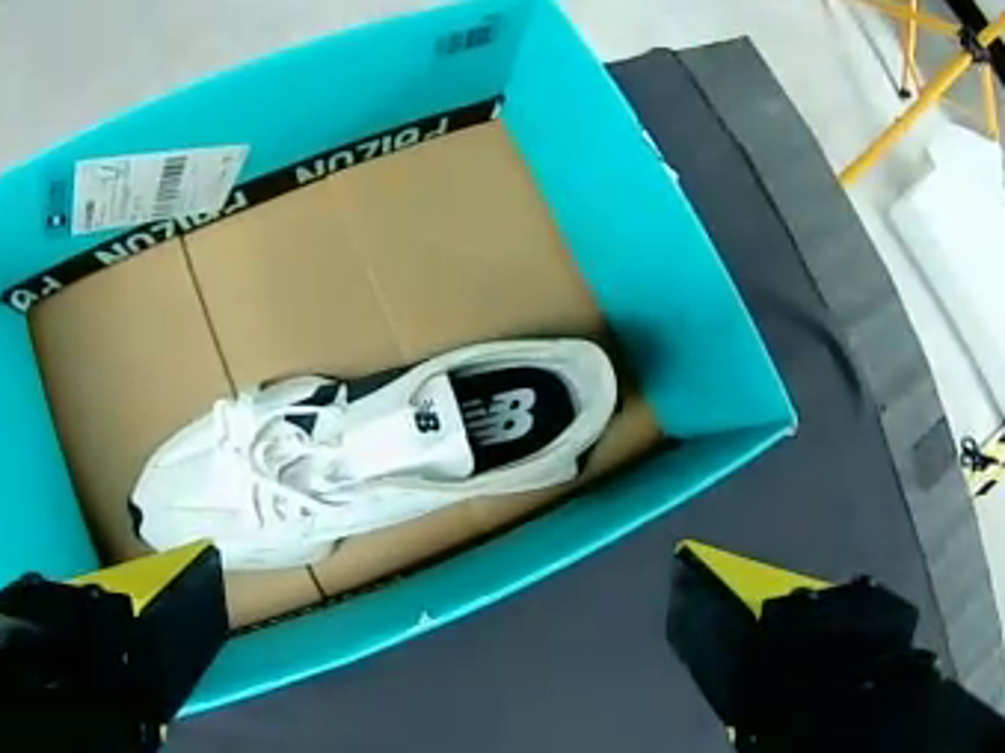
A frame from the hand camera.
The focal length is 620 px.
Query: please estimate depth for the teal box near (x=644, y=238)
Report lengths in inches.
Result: 13.2 inches
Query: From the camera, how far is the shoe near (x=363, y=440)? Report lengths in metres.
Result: 0.307 metres
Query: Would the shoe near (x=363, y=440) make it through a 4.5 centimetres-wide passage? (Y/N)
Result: N
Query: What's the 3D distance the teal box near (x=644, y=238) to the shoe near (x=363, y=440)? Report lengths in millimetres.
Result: 188 millimetres
